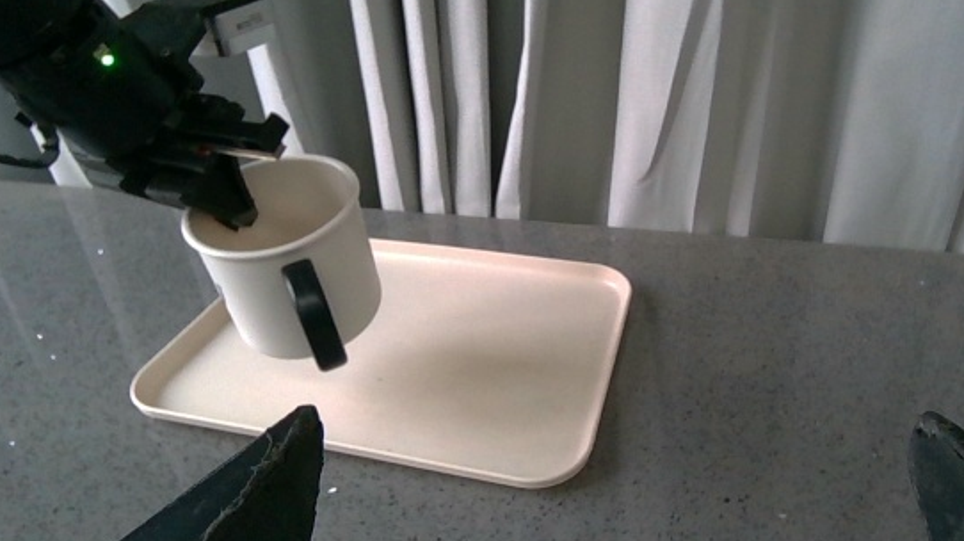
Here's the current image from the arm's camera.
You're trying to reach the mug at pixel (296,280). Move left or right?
Left.
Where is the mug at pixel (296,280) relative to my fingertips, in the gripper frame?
14.4 centimetres left, 11.6 centimetres down and 23.6 centimetres forward.
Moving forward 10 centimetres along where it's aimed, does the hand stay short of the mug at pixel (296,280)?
Yes.
